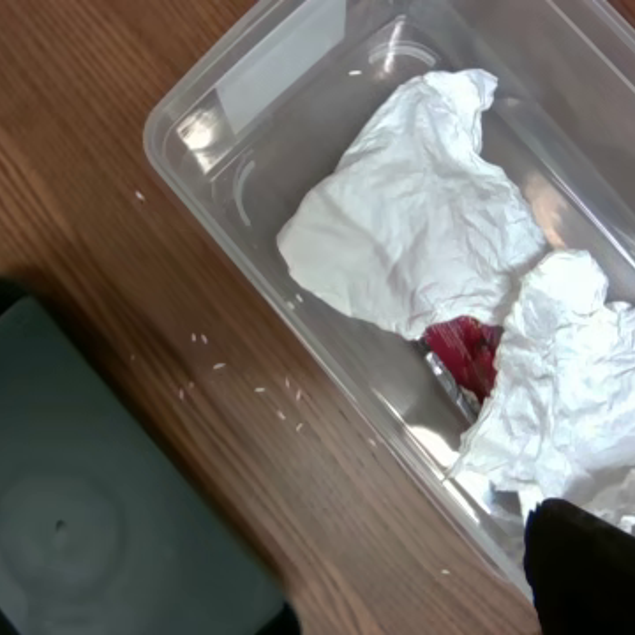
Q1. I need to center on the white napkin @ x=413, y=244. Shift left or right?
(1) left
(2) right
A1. 2

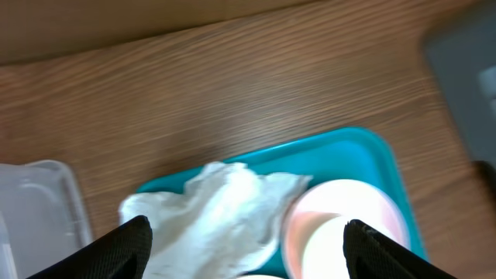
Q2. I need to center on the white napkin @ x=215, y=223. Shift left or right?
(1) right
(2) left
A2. 2

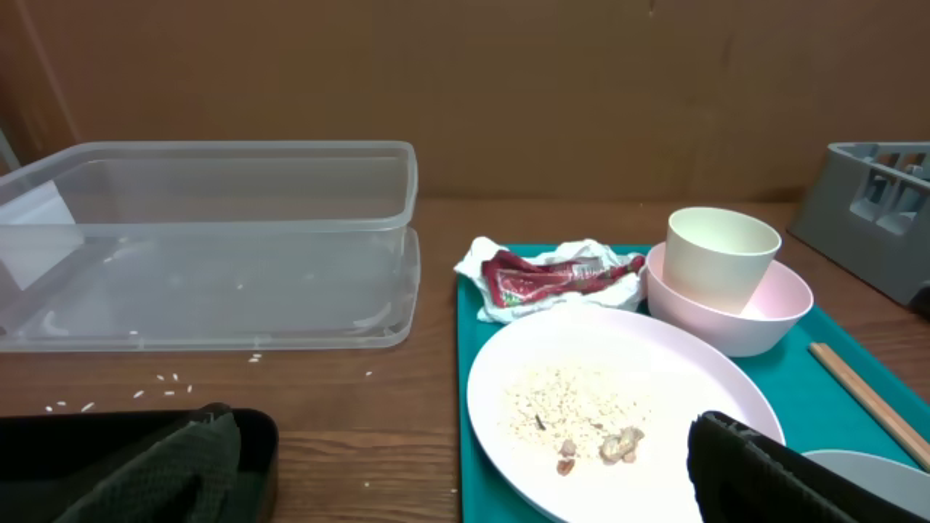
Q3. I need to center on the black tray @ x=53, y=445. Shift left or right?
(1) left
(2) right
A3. 1

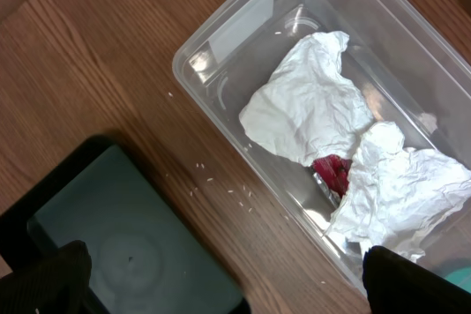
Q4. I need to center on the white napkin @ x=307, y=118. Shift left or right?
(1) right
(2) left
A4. 1

